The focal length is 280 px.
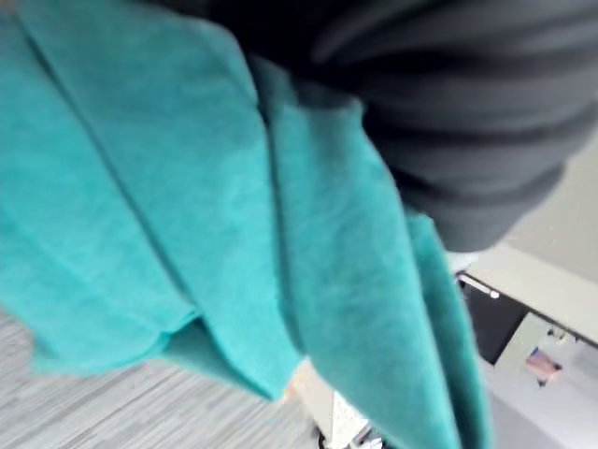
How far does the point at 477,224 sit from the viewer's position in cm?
6.9

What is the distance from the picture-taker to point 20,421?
663 millimetres

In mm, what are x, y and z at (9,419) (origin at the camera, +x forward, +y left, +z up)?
(645, 699, -436)

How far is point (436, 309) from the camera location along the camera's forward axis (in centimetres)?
6.3

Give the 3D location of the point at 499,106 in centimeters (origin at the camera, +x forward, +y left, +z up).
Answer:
(4.7, -3.2, 2.1)

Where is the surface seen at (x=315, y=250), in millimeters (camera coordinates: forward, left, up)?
(58, -2, -3)

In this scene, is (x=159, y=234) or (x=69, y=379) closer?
(x=159, y=234)

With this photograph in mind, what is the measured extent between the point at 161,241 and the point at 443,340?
0.207ft

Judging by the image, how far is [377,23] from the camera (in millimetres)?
44

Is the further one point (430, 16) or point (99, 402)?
point (99, 402)

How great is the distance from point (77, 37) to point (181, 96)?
0.68 inches

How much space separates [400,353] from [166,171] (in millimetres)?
57

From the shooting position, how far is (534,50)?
0.135 ft

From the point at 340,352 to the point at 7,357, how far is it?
0.877 metres

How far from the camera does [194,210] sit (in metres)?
0.055

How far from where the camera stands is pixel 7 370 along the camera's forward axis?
608 millimetres

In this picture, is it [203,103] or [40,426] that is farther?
[40,426]

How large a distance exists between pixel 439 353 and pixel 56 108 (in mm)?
87

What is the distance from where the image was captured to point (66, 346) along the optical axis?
60mm

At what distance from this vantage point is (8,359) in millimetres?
602

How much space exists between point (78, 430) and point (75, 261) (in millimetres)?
1077
